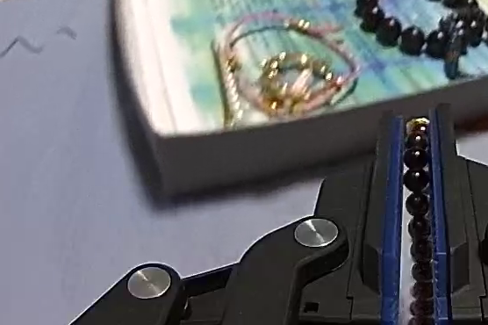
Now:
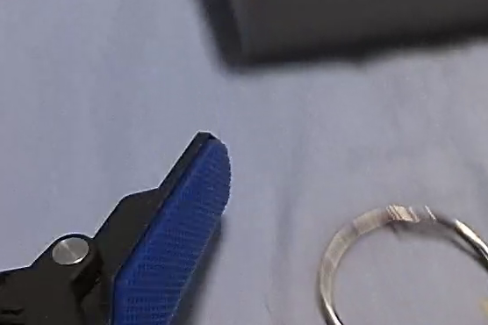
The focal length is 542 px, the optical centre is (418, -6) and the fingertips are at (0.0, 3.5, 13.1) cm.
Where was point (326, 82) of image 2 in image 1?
[235, 214]
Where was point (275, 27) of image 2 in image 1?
[189, 172]
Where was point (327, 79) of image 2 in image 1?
[236, 211]
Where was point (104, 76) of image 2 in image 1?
[53, 217]
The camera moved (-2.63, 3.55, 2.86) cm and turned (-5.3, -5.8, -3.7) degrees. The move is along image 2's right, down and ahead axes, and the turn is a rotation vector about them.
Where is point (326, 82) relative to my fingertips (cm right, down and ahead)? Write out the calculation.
Same point in image 1: (235, 214)
Lens distortion: too large to triangulate
Depth by eye ≈ 17.8 cm
Right of the camera = (x − centre x) × depth / focal length = (326 − 418) × 17.8 / 542 = -3.0 cm
Down from the camera = (y − centre y) × depth / focal length = (82 − (-6)) × 17.8 / 542 = 2.9 cm
Offset = (right, down, depth) − fingertips = (-3.0, 2.9, 17.8) − (0.0, 3.5, 13.1) = (-3.0, -0.6, 4.7) cm
Between the fingers? no
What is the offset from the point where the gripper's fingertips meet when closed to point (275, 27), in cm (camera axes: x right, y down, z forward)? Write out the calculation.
Same point in image 1: (189, 172)
Lens distortion: too large to triangulate
Depth by eye ≈ 17.4 cm
Right of the camera = (x − centre x) × depth / focal length = (275 − 418) × 17.4 / 542 = -4.6 cm
Down from the camera = (y − centre y) × depth / focal length = (27 − (-6)) × 17.4 / 542 = 1.1 cm
Offset = (right, down, depth) − fingertips = (-4.6, 1.1, 17.4) − (0.0, 3.5, 13.1) = (-4.6, -2.4, 4.3) cm
Between the fingers? no
